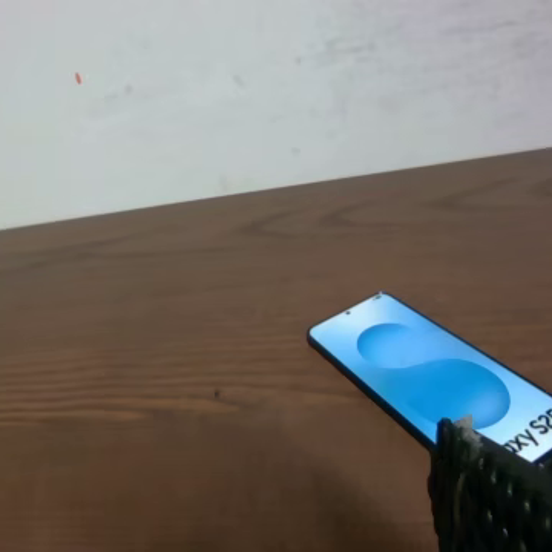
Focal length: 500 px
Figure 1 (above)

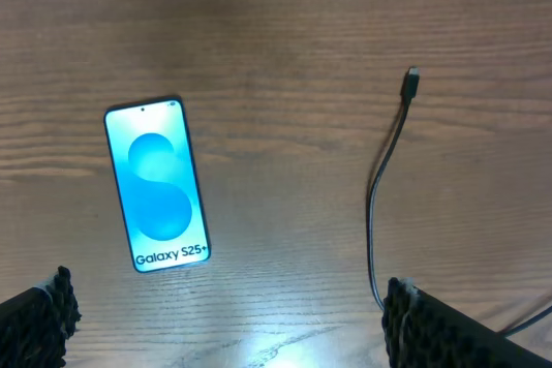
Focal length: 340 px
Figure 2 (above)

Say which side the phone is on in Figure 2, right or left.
left
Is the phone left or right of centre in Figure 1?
right
